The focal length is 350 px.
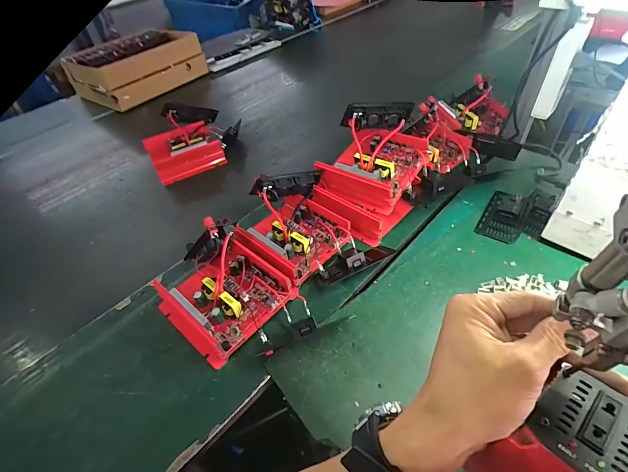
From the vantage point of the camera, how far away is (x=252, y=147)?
93.2 centimetres

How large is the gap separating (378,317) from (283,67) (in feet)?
3.994

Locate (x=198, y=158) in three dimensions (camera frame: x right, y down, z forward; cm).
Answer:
(-28.2, -18.9, 85.9)

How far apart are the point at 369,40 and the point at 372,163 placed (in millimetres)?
1269

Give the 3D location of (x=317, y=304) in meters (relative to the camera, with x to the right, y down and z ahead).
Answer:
(0.005, 0.108, 0.558)

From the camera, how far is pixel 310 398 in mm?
458

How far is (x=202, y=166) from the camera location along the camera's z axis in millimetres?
873

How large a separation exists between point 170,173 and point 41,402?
1.628ft

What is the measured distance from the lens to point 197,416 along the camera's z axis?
1.508ft

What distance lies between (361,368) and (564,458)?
0.295 meters

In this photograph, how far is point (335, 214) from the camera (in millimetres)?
646

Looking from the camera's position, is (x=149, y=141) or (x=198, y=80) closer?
(x=149, y=141)

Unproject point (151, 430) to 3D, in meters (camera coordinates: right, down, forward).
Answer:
(-0.211, 0.252, 0.456)

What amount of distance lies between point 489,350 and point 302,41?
5.288 feet

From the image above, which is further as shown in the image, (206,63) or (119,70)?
(206,63)

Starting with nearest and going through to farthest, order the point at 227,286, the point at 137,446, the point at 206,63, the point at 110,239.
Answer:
the point at 137,446
the point at 227,286
the point at 110,239
the point at 206,63

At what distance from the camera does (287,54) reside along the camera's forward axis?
4.721 ft

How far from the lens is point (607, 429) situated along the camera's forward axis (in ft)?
0.674

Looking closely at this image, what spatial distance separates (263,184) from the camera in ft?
1.965

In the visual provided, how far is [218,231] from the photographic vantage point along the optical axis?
537 millimetres

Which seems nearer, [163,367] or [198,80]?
[163,367]

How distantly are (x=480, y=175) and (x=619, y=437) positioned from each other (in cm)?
58.5

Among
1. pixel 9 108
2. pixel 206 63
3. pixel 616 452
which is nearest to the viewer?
pixel 616 452
